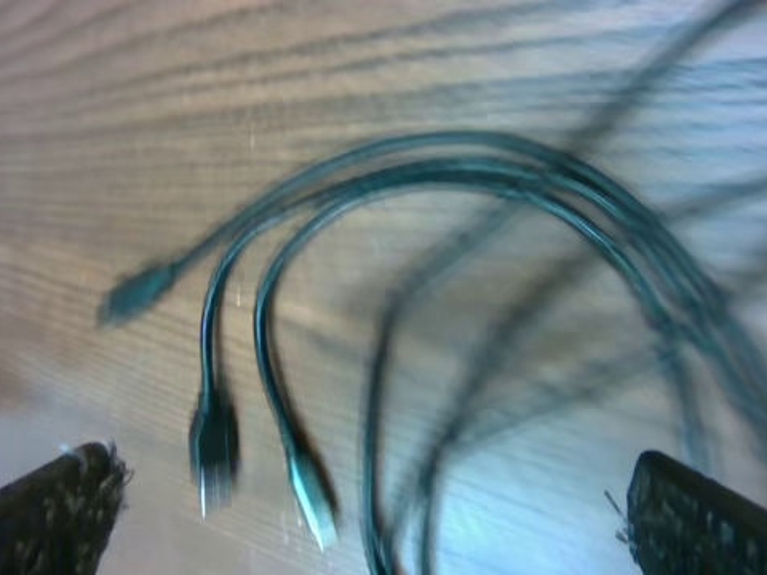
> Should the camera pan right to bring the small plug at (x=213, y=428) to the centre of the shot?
No
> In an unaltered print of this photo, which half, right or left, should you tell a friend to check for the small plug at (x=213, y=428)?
Left
